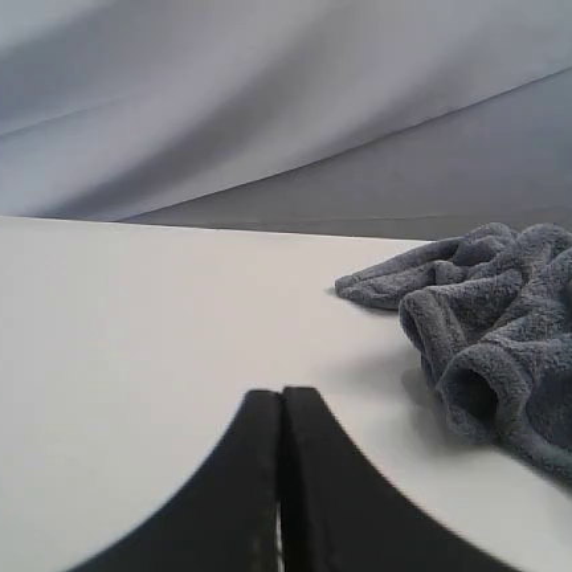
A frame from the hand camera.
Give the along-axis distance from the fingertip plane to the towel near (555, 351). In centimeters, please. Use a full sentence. The along-axis distance from the fingertips to the towel near (555, 351) works out to 21.5 centimeters.
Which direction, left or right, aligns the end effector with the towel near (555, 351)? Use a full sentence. For alignment with the towel near (555, 351), the direction of travel is right.
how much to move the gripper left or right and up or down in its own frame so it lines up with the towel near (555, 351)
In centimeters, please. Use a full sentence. The alignment correction needed for the towel near (555, 351) in the end effector's frame is 14.8 centimeters right and 8.3 centimeters down.
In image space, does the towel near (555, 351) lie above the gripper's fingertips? Yes.
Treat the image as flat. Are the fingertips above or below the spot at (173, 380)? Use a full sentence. In the image, the fingertips are below the spot at (173, 380).
